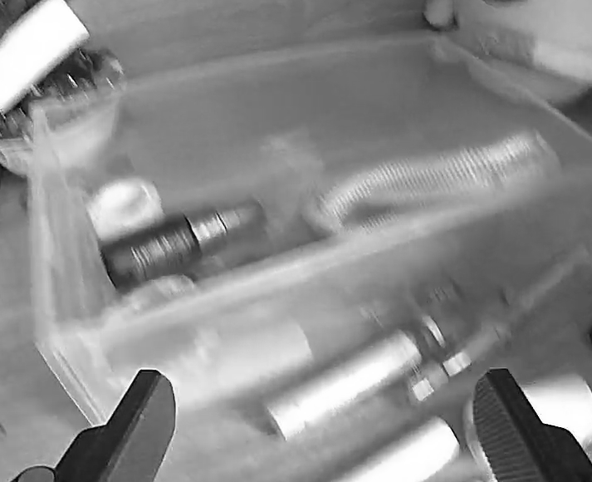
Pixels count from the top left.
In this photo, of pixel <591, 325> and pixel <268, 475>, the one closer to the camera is pixel <268, 475>.
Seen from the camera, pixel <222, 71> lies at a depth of 27.1cm.
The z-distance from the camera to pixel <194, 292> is 15.2cm.
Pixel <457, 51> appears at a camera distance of 29.7cm.
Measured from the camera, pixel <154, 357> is 16.1cm away.
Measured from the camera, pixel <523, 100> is 26.0cm away.
